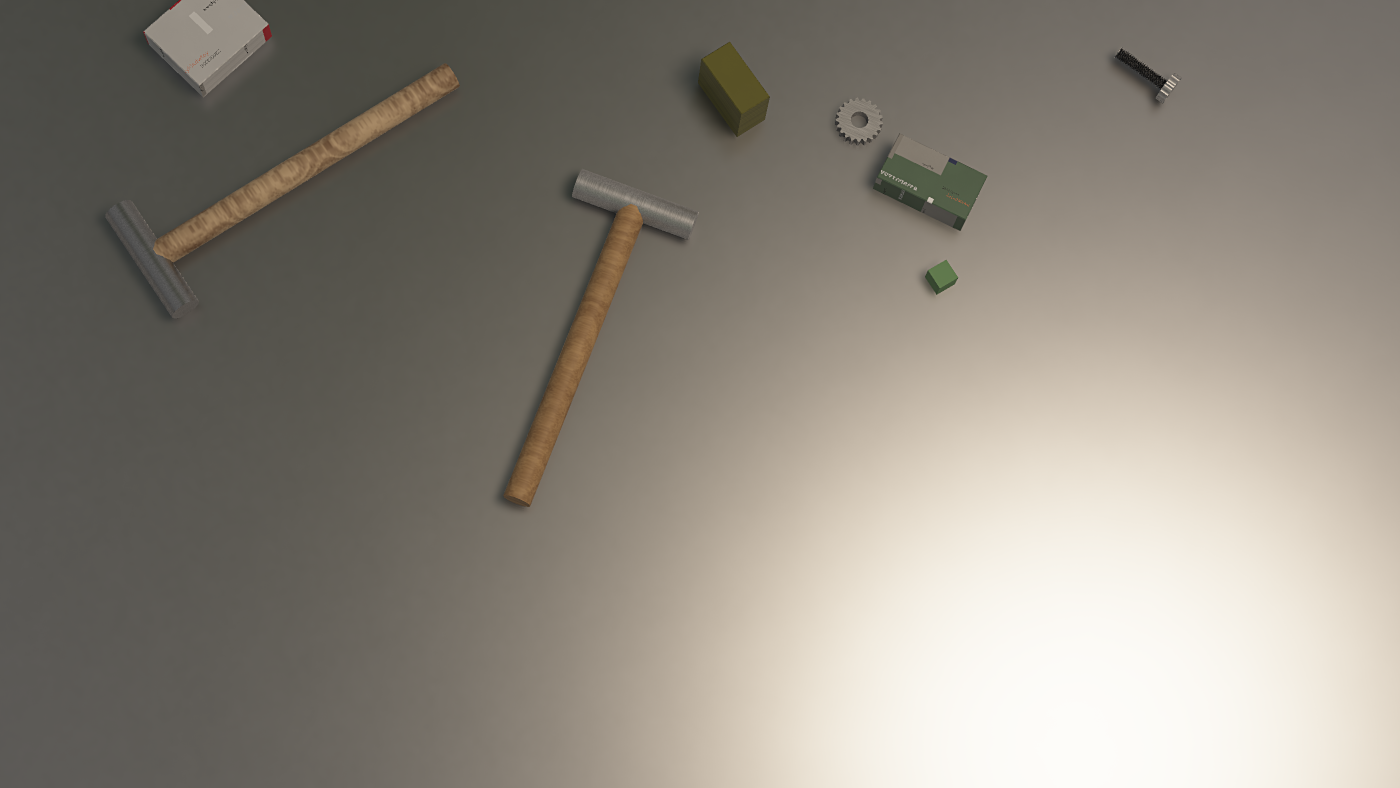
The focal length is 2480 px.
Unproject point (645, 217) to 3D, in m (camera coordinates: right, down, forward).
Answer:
(-0.048, -0.156, 2.190)

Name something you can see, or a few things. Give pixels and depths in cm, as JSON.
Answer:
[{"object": "hammer", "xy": [262, 191], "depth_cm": 217.3}]

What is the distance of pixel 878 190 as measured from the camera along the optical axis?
2227mm

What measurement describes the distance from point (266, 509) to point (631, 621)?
327 millimetres

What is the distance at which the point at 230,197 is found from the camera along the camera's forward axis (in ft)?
7.123

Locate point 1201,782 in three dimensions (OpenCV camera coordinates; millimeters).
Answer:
(426, 330, 2109)

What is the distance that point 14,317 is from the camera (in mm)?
2157

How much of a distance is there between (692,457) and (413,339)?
26.5cm

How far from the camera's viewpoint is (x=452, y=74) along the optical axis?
2.211m

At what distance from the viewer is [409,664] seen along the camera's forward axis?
2.098 m

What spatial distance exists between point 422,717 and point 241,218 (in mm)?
466

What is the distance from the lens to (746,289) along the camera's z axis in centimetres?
220.0

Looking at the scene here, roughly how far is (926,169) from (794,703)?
1.598ft

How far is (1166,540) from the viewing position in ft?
7.092

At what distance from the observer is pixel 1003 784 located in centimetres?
209.9
